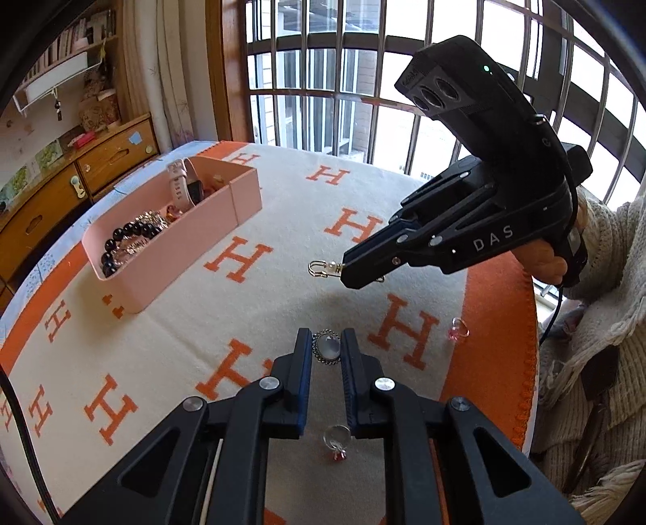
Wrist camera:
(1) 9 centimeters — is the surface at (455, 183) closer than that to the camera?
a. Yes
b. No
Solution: b
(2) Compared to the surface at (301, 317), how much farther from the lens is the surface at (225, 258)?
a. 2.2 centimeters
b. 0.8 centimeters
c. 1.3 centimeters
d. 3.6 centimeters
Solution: d
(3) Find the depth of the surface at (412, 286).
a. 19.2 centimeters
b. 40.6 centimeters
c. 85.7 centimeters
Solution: a
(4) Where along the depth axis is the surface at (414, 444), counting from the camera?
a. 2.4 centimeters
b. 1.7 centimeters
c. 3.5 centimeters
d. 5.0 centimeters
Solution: d
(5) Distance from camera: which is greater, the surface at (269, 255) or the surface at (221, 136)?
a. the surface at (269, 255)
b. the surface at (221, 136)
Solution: b
